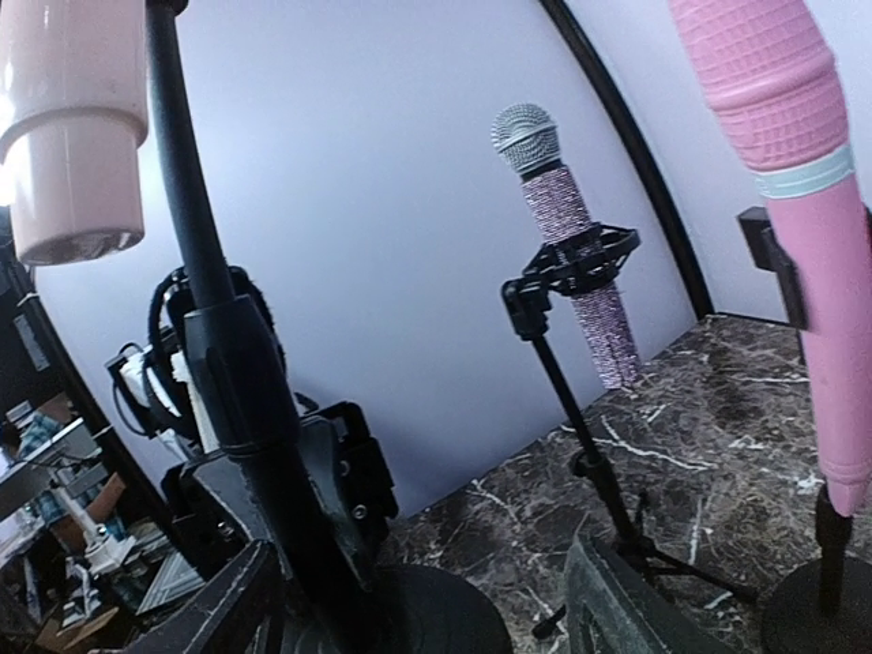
Q: How far are the gripper fingertips from the glittery microphone at (525, 132), in centimetres? Number only.
A: 30.1
Q: How much should the end effector move right or left, up or down, and forward or back to get to the pale microphone at (760, 57), in centimetres?
A: 8.5 right / 11.3 up / 4.2 forward
